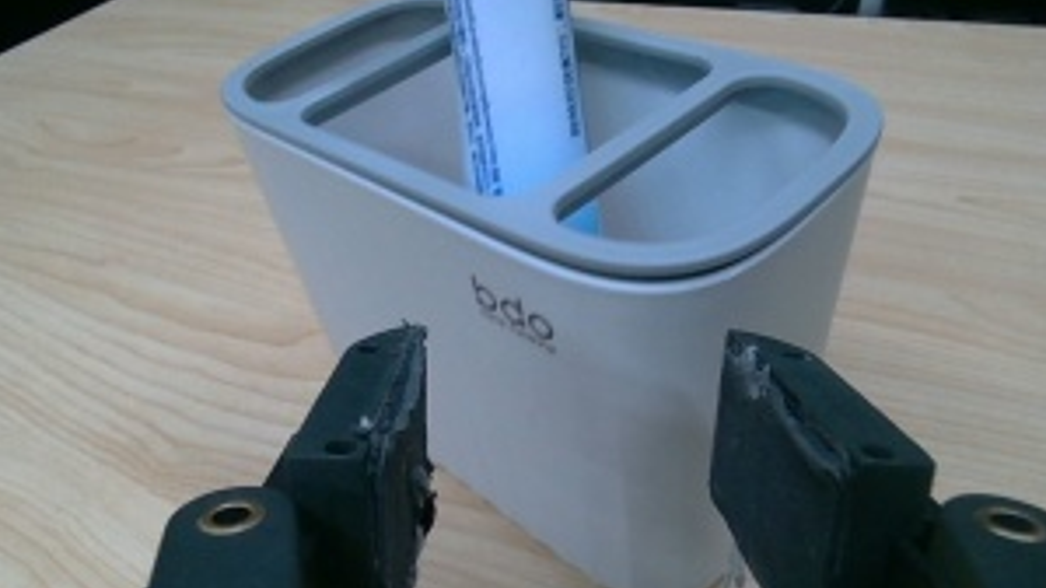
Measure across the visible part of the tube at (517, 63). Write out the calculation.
Real span ≈ 2.4 cm
Endpoints: (460, 72), (571, 55)
Span in the image = √((571 - 460)² + (72 - 55)²) = 112 px
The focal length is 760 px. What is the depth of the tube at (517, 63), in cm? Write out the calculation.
Depth = focal length · real span / span in the image = 760 · 2.4 / 112 = 16.3 cm
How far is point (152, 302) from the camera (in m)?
0.323
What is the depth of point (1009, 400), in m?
0.228
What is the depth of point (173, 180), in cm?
40.0
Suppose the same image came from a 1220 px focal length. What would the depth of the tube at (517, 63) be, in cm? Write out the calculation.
Depth = focal length · real span / span in the image = 1220 · 2.4 / 112 = 26.1 cm
